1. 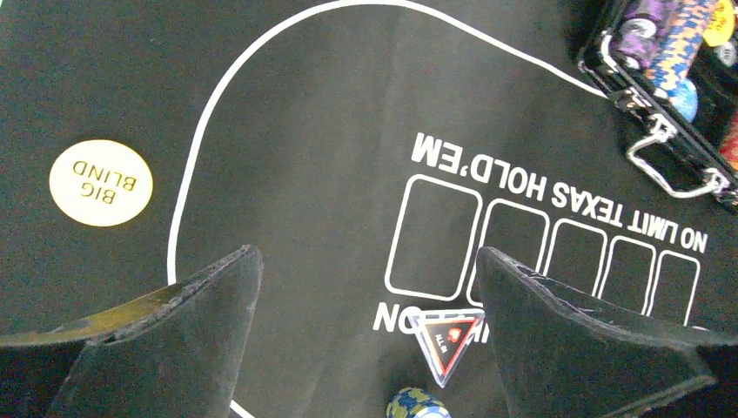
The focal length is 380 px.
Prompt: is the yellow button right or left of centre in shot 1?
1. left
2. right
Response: 1

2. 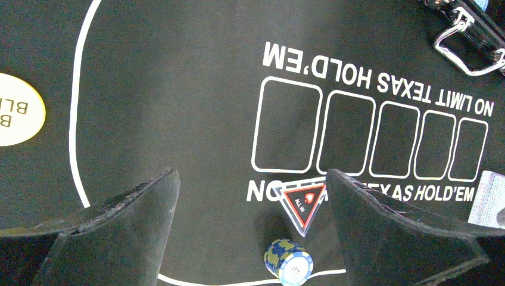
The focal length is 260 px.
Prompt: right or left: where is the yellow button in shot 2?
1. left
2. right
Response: 1

